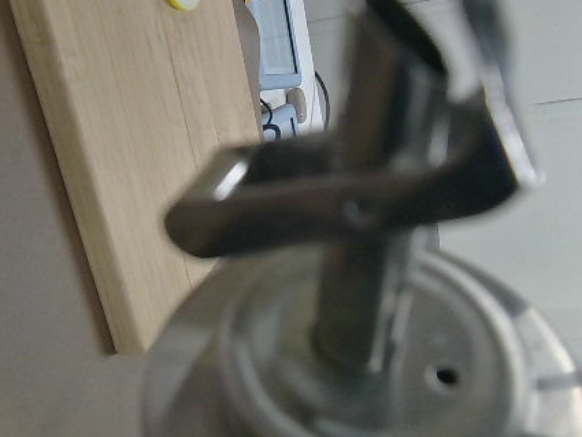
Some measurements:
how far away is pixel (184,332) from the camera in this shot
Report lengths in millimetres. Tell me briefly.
It's roughly 170 millimetres from the lens.
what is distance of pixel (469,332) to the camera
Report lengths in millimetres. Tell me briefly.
It's 158 millimetres away.
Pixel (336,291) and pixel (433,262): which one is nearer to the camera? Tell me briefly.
Pixel (336,291) is the nearer one.
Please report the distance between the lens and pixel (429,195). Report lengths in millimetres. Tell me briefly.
Roughly 119 millimetres.
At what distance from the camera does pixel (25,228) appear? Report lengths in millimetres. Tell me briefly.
Maybe 260 millimetres.
